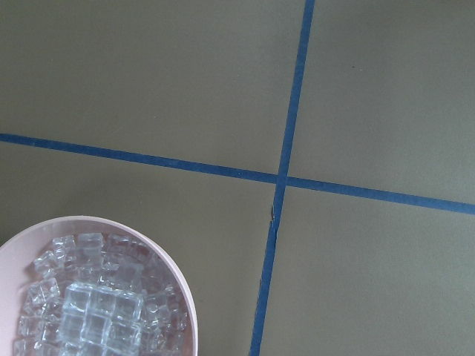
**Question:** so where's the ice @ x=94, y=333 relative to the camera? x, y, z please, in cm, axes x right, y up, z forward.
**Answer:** (-13.1, -14.3, 31.2)

